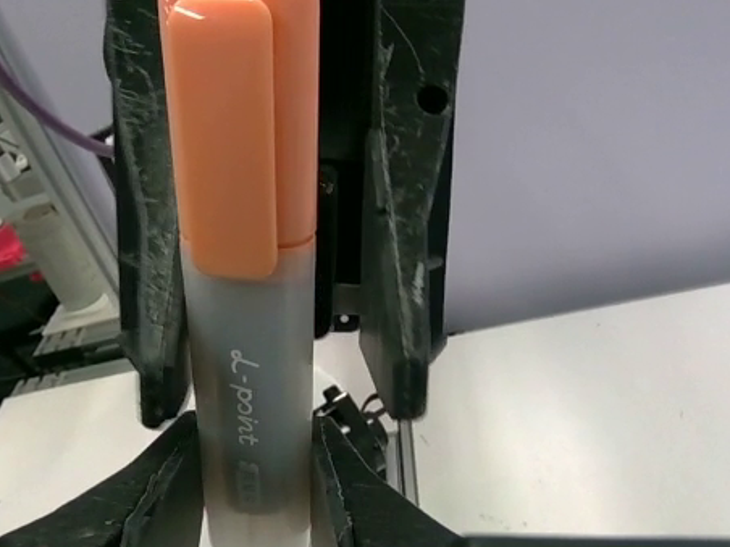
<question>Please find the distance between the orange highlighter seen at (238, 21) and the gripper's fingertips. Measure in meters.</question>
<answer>About 0.089 m.</answer>
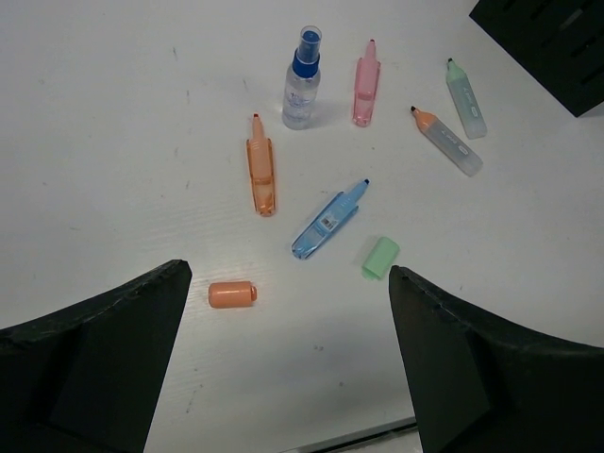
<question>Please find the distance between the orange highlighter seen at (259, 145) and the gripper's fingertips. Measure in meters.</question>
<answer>About 0.264 m.</answer>
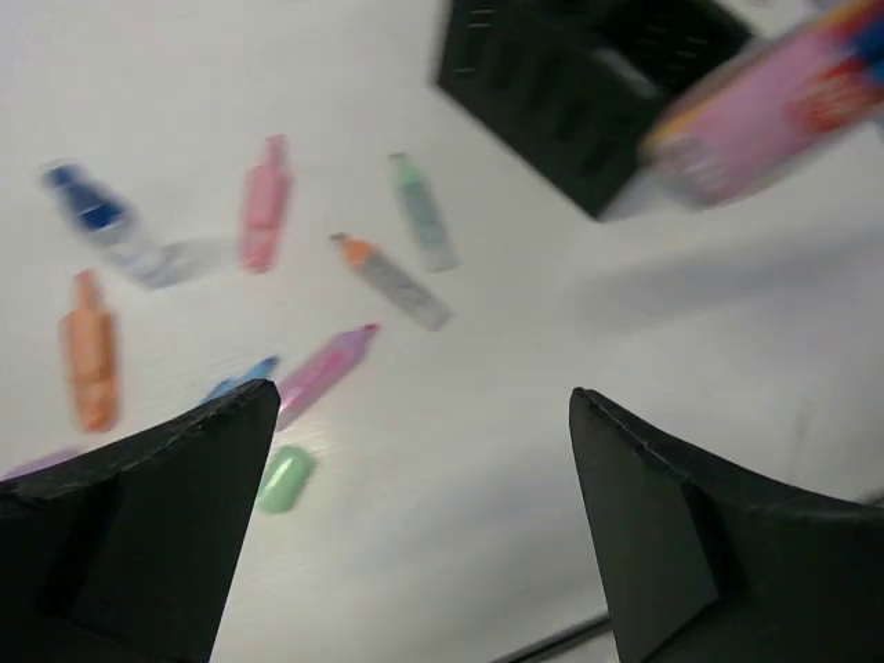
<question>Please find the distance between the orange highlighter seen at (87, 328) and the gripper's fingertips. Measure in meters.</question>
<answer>About 0.316 m.</answer>
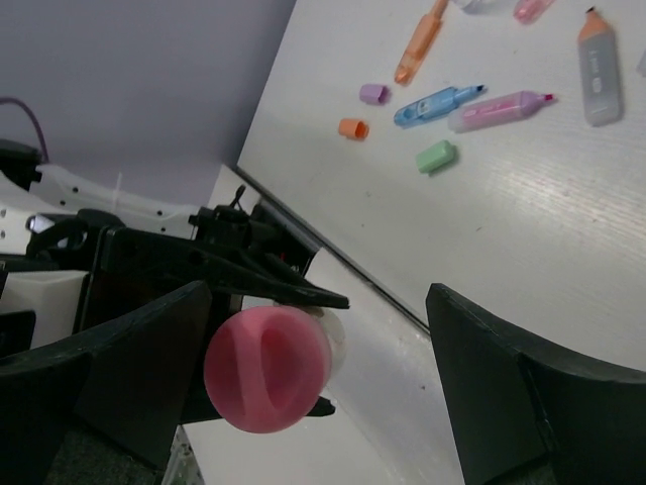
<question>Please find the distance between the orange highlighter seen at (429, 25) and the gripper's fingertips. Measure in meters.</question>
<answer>About 0.428 m.</answer>
